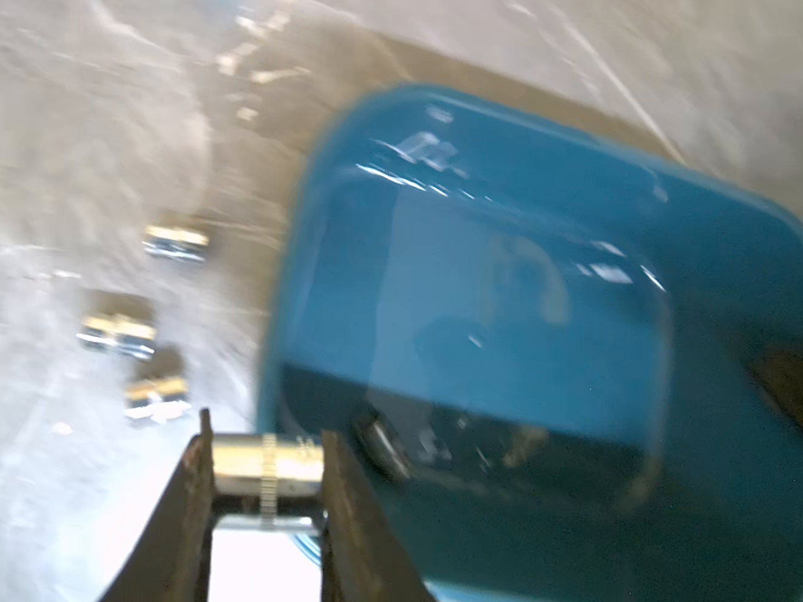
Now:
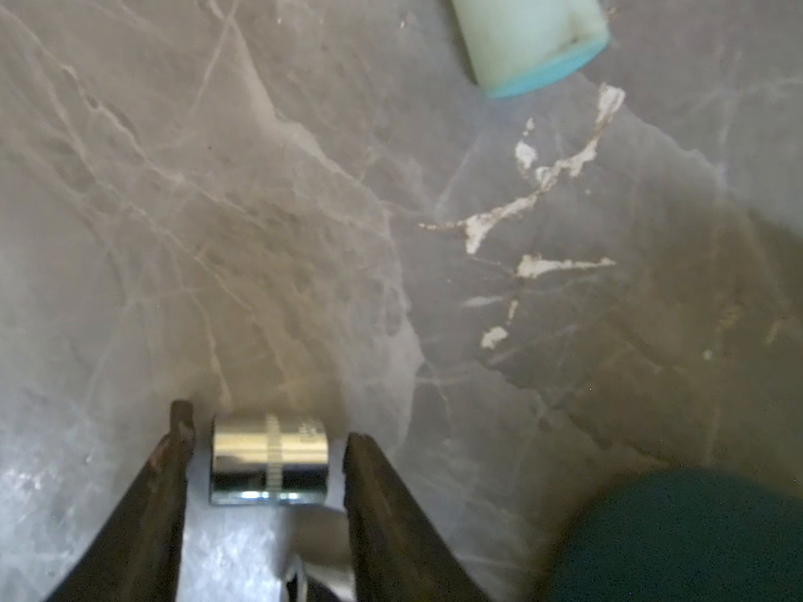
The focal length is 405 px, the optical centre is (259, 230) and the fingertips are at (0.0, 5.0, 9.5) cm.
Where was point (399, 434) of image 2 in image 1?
[202, 167]
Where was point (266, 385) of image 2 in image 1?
[127, 150]
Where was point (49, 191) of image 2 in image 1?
[4, 70]
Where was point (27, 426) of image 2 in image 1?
[6, 183]
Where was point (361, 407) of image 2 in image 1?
[180, 156]
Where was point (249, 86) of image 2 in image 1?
[96, 9]
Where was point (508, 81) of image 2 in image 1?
out of view
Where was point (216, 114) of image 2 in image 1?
[82, 24]
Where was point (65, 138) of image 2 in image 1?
[9, 45]
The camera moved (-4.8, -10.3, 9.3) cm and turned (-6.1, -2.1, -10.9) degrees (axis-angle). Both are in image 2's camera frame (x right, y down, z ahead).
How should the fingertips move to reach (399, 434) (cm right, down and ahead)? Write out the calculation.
Match in image 1: (202, 167)
Lens distortion: small
With the camera's turn undone = (202, 167) rotated by (6.1, 2.1, 10.9) degrees = (233, 114)
Shift in y = 114 - 434 = -320 px
Pixels from centre = 114 - 230 = -116 px
Depth = (focal length * move down - pixels from centre * move ahead) / shift = (405 * (-10.3) - (-116) * 9.3) / (-320) = (-4171.5 - (-1078.8)) / (-320) = -3092.7 / (-320) = 9.7 cm
Right of the camera: about 3.4 cm
Down from the camera: about 4.6 cm
Offset = (right, down, depth) - fingertips = (3.4, 4.6, 9.7) - (0.0, 5.0, 9.5) = (3.4, -0.4, 0.2) cm
If I closed now, would that point be between the fingertips? maybe
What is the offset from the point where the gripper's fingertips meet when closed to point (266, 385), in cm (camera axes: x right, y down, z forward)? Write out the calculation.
Match in image 1: (127, 150)
Lens distortion: small
With the camera's turn undone = (127, 150) rotated by (6.1, 2.1, 10.9) degrees = (161, 83)
Shift in y = 83 - 385 = -302 px
Pixels from centre = 83 - 230 = -147 px
Depth = (focal length * move down - pixels from centre * move ahead) / shift = (405 * (-10.3) - (-147) * 9.3) / (-302) = (-4171.5 - (-1367.1)) / (-302) = -2804.4 / (-302) = 9.3 cm
Right of the camera: about 0.2 cm
Down from the camera: about 3.3 cm
Offset = (right, down, depth) - fingertips = (0.2, 3.3, 9.3) - (0.0, 5.0, 9.5) = (0.2, -1.7, -0.2) cm
If I closed now, would that point be between the fingertips? maybe
